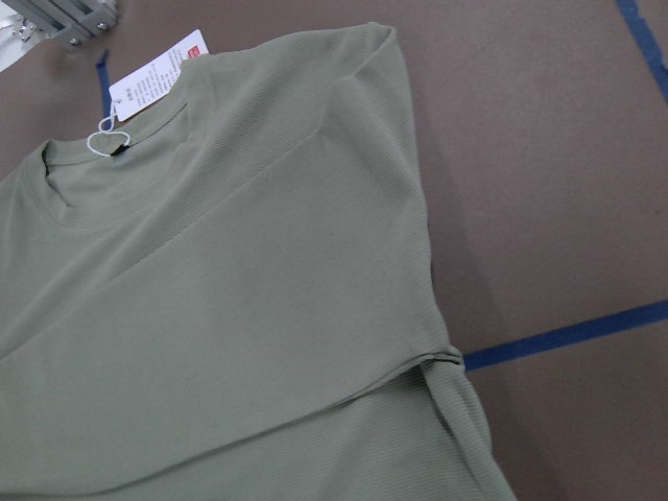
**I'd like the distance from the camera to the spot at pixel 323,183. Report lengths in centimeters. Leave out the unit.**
34

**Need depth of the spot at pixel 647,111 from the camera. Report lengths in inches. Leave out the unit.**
11

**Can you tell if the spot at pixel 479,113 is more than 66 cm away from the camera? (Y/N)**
N

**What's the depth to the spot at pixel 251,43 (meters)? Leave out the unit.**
0.40

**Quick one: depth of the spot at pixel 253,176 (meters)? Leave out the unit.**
0.37

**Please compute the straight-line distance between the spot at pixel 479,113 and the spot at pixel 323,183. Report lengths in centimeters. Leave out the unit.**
11

